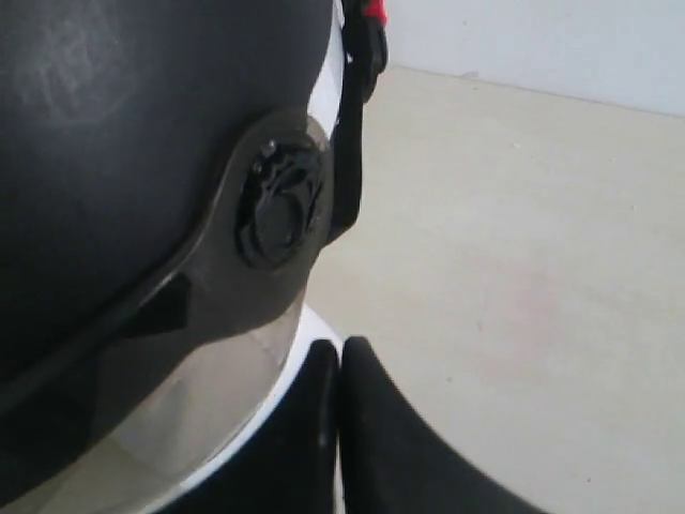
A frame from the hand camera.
1. Let me know the depth of the point at column 552, row 82. (Unit: inches) Digits only.
23.1
2. Let me know the depth of the point at column 496, row 51. (Unit: inches) Digits only.
23.1
3. Let me know the depth of the point at column 445, row 130. (Unit: inches) Digits only.
22.3
4. Let me know the depth of the point at column 440, row 233. (Unit: inches) Digits only.
19.0
